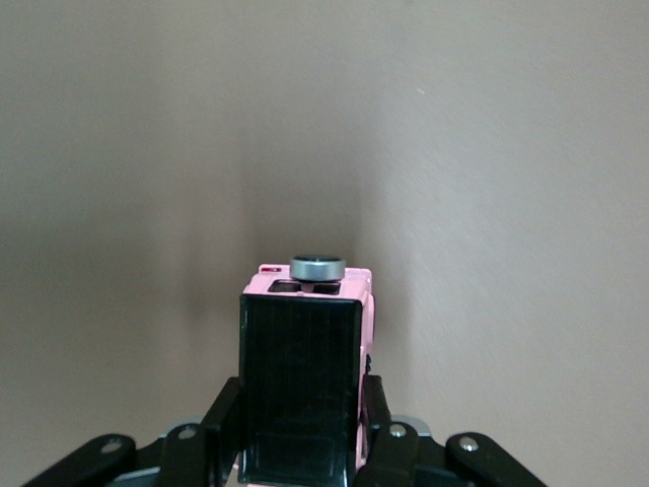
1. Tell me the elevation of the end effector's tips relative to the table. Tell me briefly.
I'd estimate 5.8 centimetres.
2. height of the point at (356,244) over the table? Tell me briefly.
It's 0.0 centimetres up.
